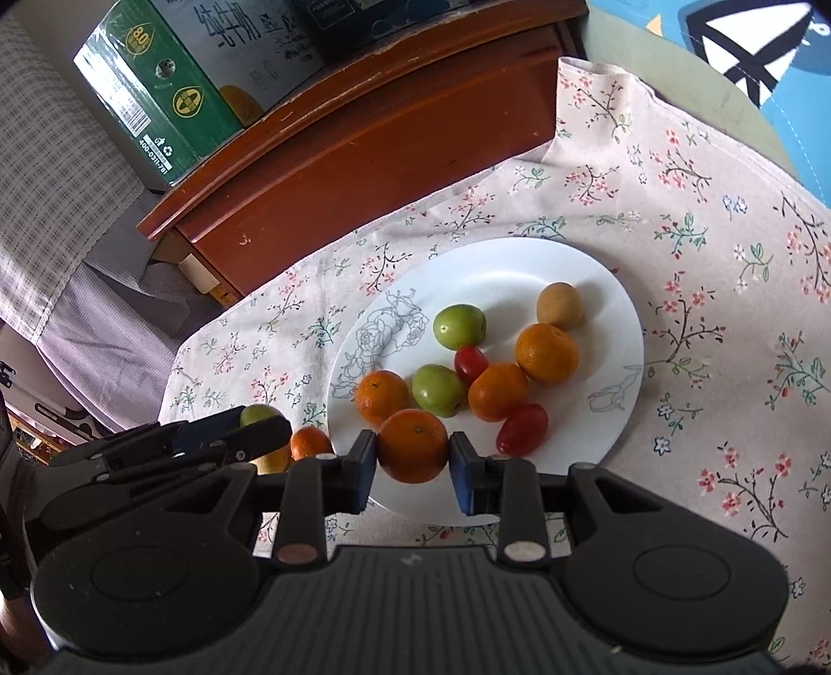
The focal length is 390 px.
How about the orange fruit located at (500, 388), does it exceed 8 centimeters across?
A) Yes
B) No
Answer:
B
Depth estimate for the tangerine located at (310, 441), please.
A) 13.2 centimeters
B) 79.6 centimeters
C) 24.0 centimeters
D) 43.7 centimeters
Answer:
C
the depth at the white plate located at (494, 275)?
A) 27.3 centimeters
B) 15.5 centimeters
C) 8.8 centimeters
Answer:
A
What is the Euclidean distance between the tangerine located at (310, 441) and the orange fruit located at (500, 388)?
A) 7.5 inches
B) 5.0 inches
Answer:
B
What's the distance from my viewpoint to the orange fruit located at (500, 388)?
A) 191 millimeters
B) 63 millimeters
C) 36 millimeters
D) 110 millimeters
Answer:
A
